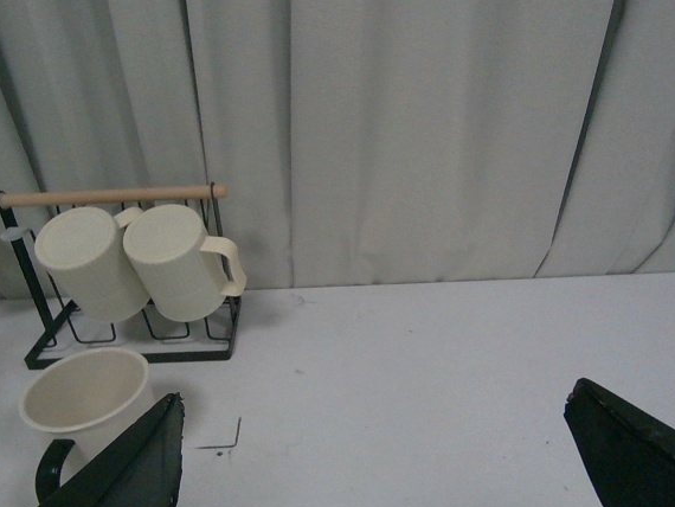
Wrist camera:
Side offset from my fingertips to the cup at (173, 255), in centimetres? Use a full sentence.
The lateral move that lines the hand up with the cup at (173, 255) is 13.8 cm left.
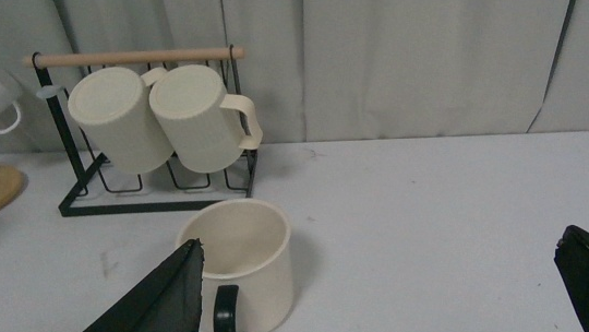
Side offset from my fingertips to the cup at (243, 234), in centimetres? Use a full sentence.
The lateral move that lines the hand up with the cup at (243, 234) is 8.9 cm left.
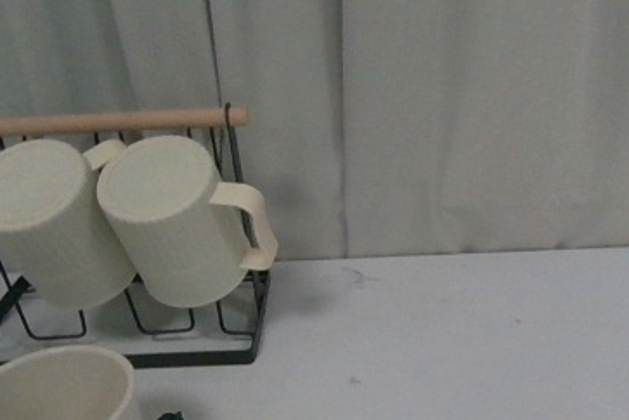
Side offset from my fingertips to the cup at (30, 196), in centimetres? Use a full sentence.
The lateral move that lines the hand up with the cup at (30, 196) is 22.8 cm left.
